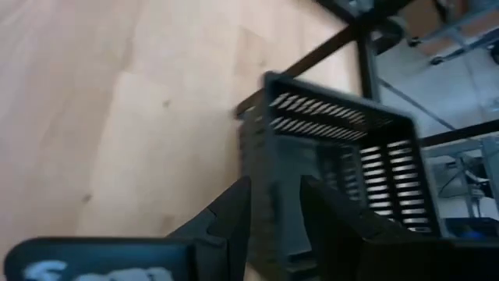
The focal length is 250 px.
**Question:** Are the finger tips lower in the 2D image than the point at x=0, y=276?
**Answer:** No.

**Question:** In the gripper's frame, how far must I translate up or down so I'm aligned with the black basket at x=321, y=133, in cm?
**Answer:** Down 2.4 cm.

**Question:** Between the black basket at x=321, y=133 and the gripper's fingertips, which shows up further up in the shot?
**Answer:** The black basket at x=321, y=133.

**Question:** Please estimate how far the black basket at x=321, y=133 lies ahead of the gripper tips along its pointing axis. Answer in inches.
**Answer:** About 5.6 in.

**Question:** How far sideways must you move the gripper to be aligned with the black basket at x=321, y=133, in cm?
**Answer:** Right 5.9 cm.

